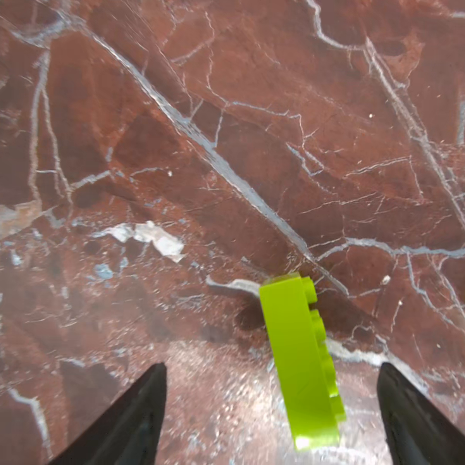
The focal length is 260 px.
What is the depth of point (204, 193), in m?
0.150
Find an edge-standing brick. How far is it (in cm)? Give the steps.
Position in the image: (298, 362)
Edges: (277, 368), (330, 355)
Apparent span = sqrt((330 - 277)**2 + (368 - 355)**2) = 55 px
Actual span ~ 2.4 cm
Depth = focal length * actual span / apparent span = 260 * 2.4 / 55 = 11.3 cm
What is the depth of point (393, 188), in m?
0.141
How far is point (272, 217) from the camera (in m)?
0.145
